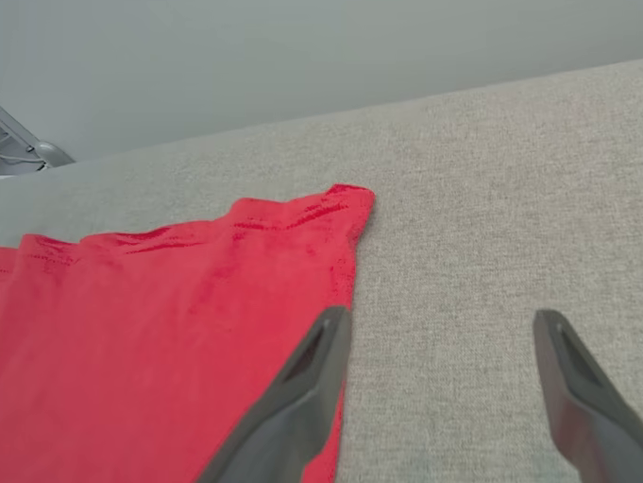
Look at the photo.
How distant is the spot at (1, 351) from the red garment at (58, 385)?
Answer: ~6.7 centimeters
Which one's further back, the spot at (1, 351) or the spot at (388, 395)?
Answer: The spot at (1, 351)
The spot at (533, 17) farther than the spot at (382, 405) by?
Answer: ~25.1 centimeters
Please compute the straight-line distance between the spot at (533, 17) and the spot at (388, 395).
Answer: ~42.3 centimeters
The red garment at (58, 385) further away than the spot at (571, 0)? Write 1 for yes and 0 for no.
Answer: 0
